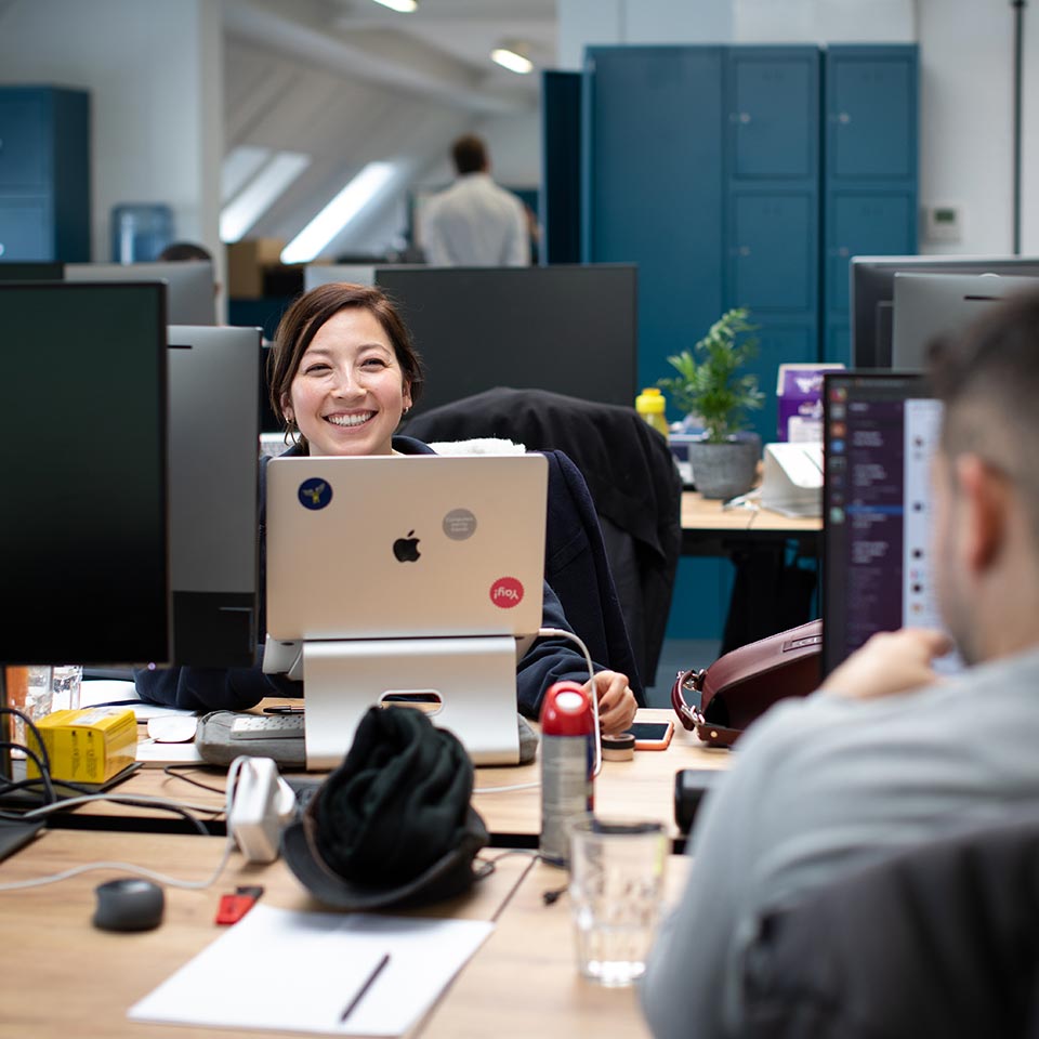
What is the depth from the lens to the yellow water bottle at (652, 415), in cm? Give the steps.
Edges: (657, 388), (663, 436)
True size parallel to the image plane ≈ 12.8 cm
Apparent size = √((663 - 657)² + (436 - 388)²) = 48 px
Focal length ≈ 1400 px
Depth = focal length · true size / apparent size = 1400 · 12.8 / 48 = 373.3 cm
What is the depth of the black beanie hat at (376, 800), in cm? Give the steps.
Edges: (283, 833), (489, 833)
True size parallel to the image plane ≈ 18.0 cm
Apparent size = 489 - 283 = 206 px
Depth = focal length · true size / apparent size = 1400 · 18.0 / 206 = 122.3 cm
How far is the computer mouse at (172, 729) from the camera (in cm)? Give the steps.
Edges: (146, 728), (197, 728)
True size parallel to the image plane ≈ 6.2 cm
Apparent size = 197 - 146 = 51 px
Depth = focal length · true size / apparent size = 1400 · 6.2 / 51 = 170.2 cm
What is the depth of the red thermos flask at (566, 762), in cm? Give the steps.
Edges: (566, 681), (566, 865)
True size parallel to the image plane ≈ 17.1 cm
Apparent size = 865 - 681 = 184 px
Depth = focal length · true size / apparent size = 1400 · 17.1 / 184 = 130.1 cm
